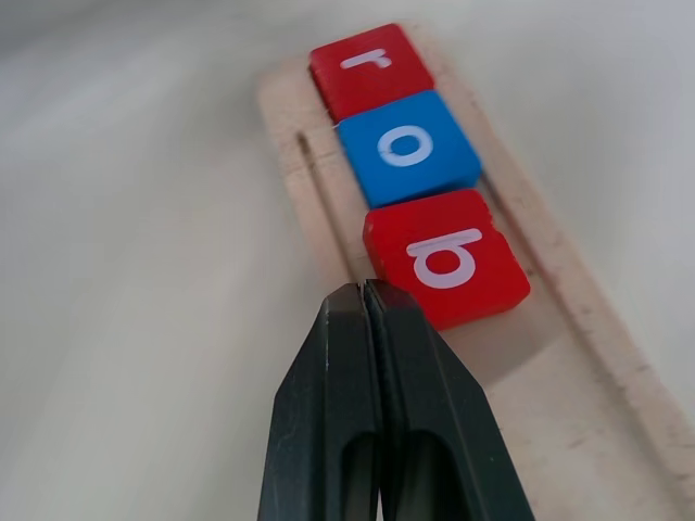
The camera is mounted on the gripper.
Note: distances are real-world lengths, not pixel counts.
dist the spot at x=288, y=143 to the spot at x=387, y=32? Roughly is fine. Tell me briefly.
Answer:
Estimated: 5 centimeters.
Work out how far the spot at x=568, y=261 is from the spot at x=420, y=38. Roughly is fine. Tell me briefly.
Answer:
Somewhere around 9 centimeters.
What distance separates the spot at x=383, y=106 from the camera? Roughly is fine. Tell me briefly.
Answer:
About 12 centimeters from the camera.
